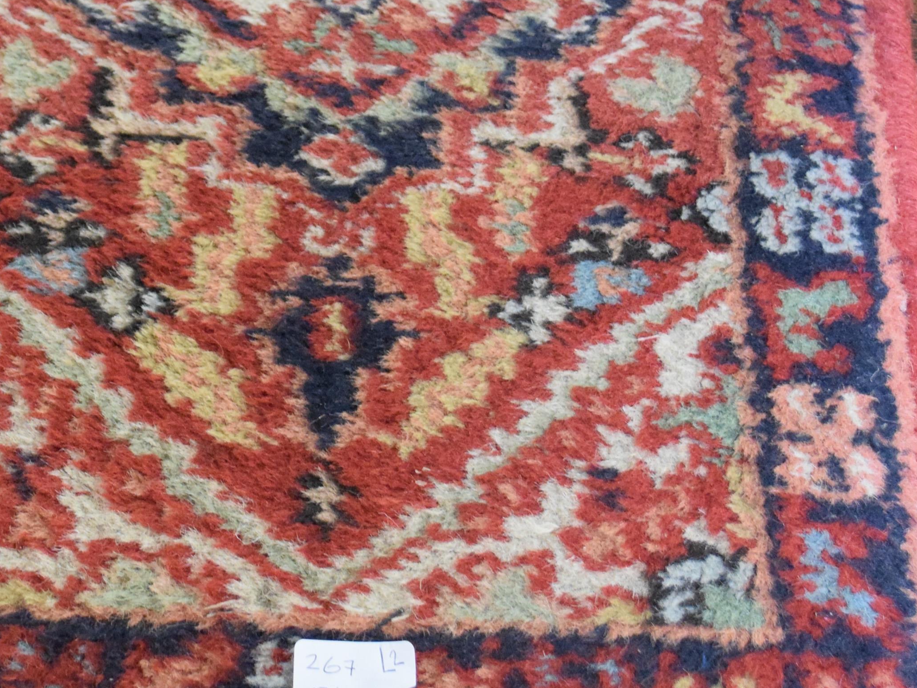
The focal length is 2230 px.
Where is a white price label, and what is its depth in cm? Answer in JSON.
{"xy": [350, 672], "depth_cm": 110.0}
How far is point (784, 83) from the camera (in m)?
1.231
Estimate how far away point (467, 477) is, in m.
1.146
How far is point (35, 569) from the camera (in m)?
1.123
